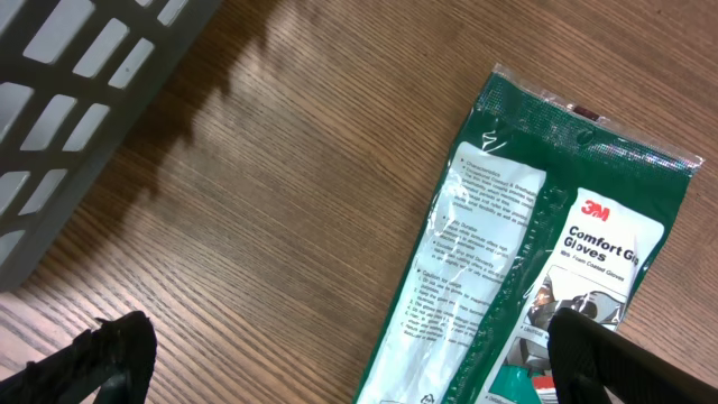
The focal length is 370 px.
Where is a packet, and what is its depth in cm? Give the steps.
Location: (559, 194)
Edge pixels: (421, 231), (618, 321)
Apparent size = √((618 - 421)² + (321 - 231)²) = 217 px
Real size ≈ 12.7 cm
Distance = focal length × real size / apparent size = 370 × 12.7 / 217 = 21.7 cm
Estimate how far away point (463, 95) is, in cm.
21.7
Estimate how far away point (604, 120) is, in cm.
21.7
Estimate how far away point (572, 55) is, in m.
0.216
